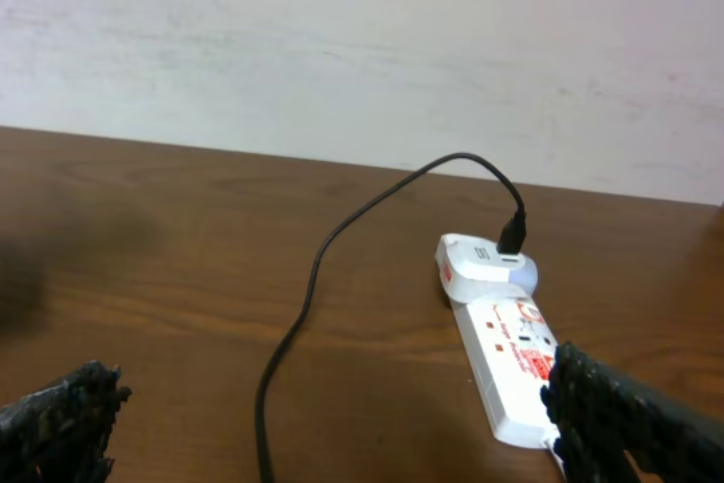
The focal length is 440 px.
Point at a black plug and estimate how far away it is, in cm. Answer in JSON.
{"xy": [512, 236], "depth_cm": 37.2}
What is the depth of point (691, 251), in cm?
49.3
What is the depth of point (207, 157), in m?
0.581
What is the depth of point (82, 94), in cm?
56.4
